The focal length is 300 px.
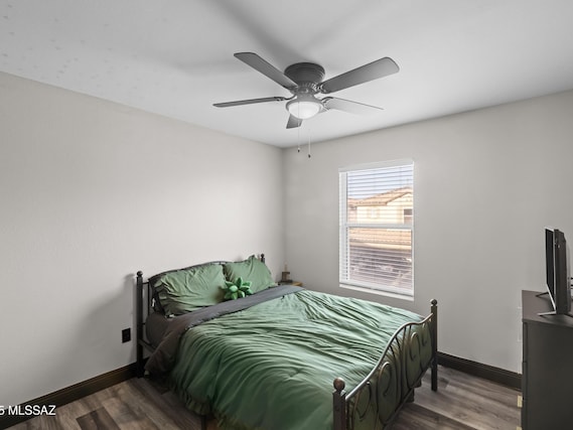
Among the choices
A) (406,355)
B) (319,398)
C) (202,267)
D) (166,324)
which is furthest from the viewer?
(202,267)

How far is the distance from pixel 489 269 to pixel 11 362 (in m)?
3.89

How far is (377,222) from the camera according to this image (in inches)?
139

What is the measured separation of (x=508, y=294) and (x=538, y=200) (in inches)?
33.3

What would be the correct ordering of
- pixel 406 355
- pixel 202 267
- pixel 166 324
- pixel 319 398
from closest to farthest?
1. pixel 319 398
2. pixel 406 355
3. pixel 166 324
4. pixel 202 267

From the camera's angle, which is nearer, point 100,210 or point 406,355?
point 406,355

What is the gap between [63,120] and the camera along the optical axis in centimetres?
236

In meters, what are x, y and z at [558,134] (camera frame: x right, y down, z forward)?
(2.22, -0.66, 2.38)

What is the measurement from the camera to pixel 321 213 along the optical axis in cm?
394

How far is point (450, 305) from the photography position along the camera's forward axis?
2899 mm

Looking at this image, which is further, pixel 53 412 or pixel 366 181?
pixel 366 181

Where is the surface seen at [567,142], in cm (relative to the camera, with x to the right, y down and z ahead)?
(226, -58, 234)

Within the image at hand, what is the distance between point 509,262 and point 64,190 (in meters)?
3.79

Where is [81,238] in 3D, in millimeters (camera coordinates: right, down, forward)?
(-1689, 191, 2454)

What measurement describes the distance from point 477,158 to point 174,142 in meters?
2.98

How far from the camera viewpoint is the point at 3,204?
2102mm

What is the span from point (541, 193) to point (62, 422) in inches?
161

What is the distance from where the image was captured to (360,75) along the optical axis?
161 centimetres

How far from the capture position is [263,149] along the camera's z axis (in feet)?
13.4

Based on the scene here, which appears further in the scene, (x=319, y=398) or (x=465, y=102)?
(x=465, y=102)

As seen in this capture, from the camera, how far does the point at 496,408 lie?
2.25m

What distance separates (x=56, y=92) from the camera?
7.66 ft

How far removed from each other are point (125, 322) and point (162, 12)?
2491 millimetres
